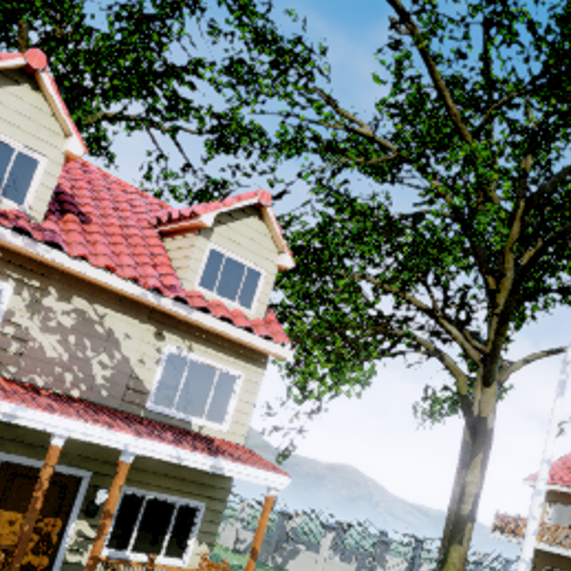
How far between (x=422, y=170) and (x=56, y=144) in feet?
39.1

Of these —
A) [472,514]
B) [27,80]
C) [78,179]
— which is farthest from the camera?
[472,514]

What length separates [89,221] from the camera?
51.5 ft

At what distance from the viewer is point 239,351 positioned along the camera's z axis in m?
16.4

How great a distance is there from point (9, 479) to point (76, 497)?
1.22 m

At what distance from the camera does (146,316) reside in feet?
50.0

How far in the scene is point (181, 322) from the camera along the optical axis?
15673mm

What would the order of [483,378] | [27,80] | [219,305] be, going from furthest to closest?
[483,378], [219,305], [27,80]

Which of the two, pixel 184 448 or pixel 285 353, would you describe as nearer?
pixel 184 448

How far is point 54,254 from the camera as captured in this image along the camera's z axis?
13.8 meters

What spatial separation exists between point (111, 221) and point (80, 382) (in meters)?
3.76

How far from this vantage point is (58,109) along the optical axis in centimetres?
1436

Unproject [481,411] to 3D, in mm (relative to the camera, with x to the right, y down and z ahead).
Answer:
(5968, 3835, 20375)

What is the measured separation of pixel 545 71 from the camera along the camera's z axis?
752 inches

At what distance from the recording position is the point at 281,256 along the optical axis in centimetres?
1710

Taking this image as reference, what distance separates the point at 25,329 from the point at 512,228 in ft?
45.5

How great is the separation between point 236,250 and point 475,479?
9646 mm

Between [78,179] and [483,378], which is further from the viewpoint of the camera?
[483,378]

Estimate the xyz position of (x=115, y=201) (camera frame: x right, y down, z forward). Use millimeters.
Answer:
(-3706, -1768, 17872)

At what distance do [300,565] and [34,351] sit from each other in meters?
18.9

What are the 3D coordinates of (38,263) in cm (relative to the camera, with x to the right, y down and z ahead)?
(-431, -26, 1417)

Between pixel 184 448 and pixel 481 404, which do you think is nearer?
pixel 184 448

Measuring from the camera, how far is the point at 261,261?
55.5 ft
